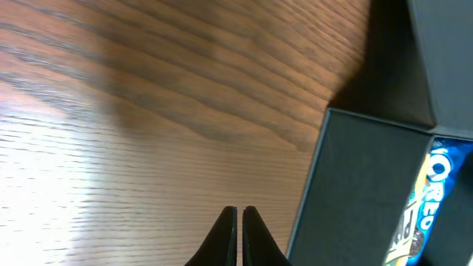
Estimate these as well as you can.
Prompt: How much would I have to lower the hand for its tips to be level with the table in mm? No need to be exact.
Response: 75 mm

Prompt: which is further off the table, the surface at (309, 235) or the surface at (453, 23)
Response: the surface at (453, 23)

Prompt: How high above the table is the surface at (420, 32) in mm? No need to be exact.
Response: 53 mm

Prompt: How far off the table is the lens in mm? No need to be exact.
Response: 146 mm

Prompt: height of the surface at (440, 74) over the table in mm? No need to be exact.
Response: 65 mm

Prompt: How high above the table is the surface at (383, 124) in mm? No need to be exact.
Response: 49 mm

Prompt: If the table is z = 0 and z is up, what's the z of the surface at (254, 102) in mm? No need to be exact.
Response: 0 mm

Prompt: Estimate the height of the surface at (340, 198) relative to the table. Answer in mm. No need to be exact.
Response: 35 mm

